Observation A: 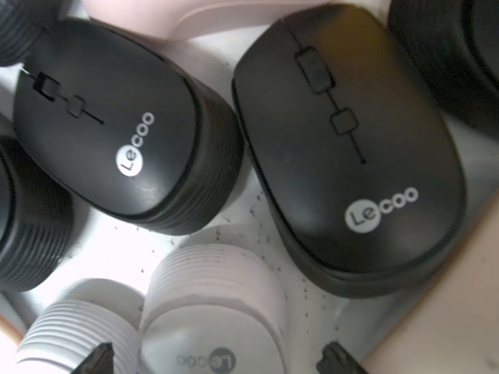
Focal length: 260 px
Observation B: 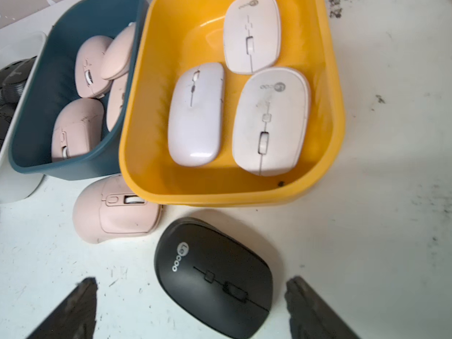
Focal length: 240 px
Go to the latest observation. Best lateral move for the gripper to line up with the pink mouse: left.
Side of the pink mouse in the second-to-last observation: left.
